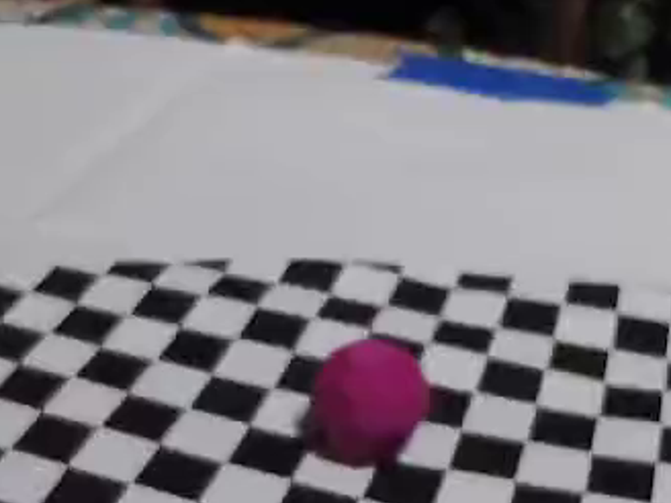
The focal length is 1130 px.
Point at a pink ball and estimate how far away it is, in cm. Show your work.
Position in the image: (369, 391)
Edge pixels: (370, 340), (370, 463)
Size in pixels = 463 - 340 = 123 px
Actual size ≈ 3.5 cm
Depth = focal length · actual size / size in pixels = 1130 · 3.5 / 123 = 32.2 cm
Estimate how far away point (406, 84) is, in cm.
56.7
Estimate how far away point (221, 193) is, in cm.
45.7
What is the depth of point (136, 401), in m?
0.338
